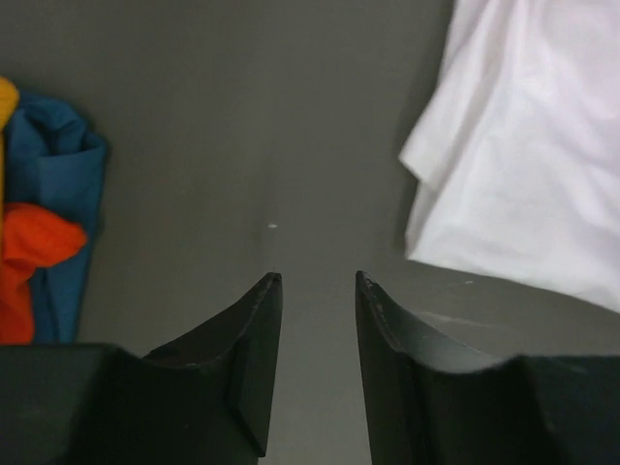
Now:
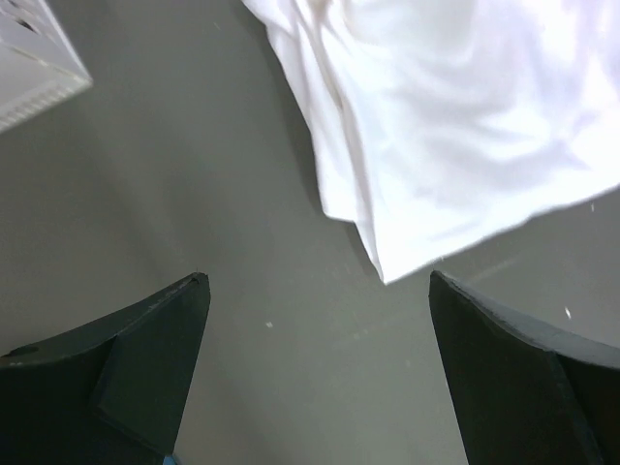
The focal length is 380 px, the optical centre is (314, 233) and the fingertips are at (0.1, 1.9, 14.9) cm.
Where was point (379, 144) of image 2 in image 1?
[494, 126]
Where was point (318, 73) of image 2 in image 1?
[487, 31]
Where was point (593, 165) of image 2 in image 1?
out of view
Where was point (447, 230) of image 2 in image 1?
[500, 245]
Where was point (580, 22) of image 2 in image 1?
out of view
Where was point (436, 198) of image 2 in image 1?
[510, 209]
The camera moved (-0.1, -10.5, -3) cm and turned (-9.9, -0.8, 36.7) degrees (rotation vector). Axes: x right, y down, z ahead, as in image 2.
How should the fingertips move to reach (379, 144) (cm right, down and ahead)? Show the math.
In image 1: (494, 126)
Lens distortion: small
Without the rotation = (494, 126) rotated by (9.9, 0.8, -36.7) degrees = (386, -46)
Parallax in y = -46 − 144 = -190 px
Pixels from centre = -46 − 233 = -279 px
Depth = (focal length × move down − pixels from centre × move ahead) ÷ parallax = (380 × (-10.5) − (-279) × (-3)) ÷ (-190) = (-3990 − 837) ÷ (-190) = -4827 ÷ (-190) = 25.4 cm
Right of the camera = (x − centre x) × depth ÷ focal length = (379 − 314) × 25.4 ÷ 380 = 4.3 cm
Down from the camera = (y − centre y) × depth ÷ focal length = (144 − 233) × 25.4 ÷ 380 = -5.9 cm
Offset = (right, down, depth) − fingertips = (4.3, -5.9, 25.4) − (0.1, 1.9, 14.9) = (4.2, -7.8, 10.5) cm
Between the fingers? no
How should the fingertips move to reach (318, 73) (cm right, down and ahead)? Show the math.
In image 1: (487, 31)
Lens distortion: small
Without the rotation = (487, 31) rotated by (9.9, 0.8, -36.7) degrees = (318, -139)
Parallax in y = -139 − 73 = -212 px
Pixels from centre = -139 − 233 = -372 px
Depth = (focal length × move down − pixels from centre × move ahead) ÷ parallax = (380 × (-10.5) − (-372) × (-3)) ÷ (-212) = (-3990 − 1116) ÷ (-212) = -5106 ÷ (-212) = 24.1 cm
Right of the camera = (x − centre x) × depth ÷ focal length = (318 − 314) × 24.1 ÷ 380 = 0.3 cm
Down from the camera = (y − centre y) × depth ÷ focal length = (73 − 233) × 24.1 ÷ 380 = -10.1 cm
Offset = (right, down, depth) − fingertips = (0.3, -10.1, 24.1) − (0.1, 1.9, 14.9) = (0.2, -12.0, 9.2) cm
Between the fingers? no
